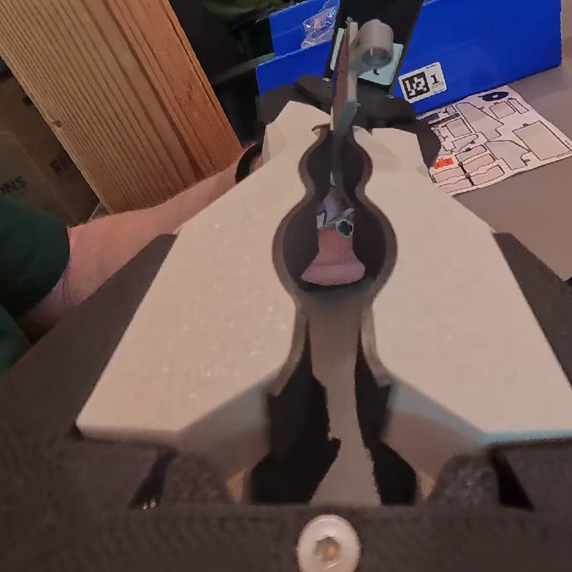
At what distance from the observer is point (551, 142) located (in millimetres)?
372

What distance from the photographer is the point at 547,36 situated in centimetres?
42.8

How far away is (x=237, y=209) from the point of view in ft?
0.330

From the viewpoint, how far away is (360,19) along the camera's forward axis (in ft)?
0.912

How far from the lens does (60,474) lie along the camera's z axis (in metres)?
0.067

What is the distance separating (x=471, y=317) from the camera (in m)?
0.079

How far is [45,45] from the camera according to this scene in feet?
2.083

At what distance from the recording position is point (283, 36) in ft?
2.047
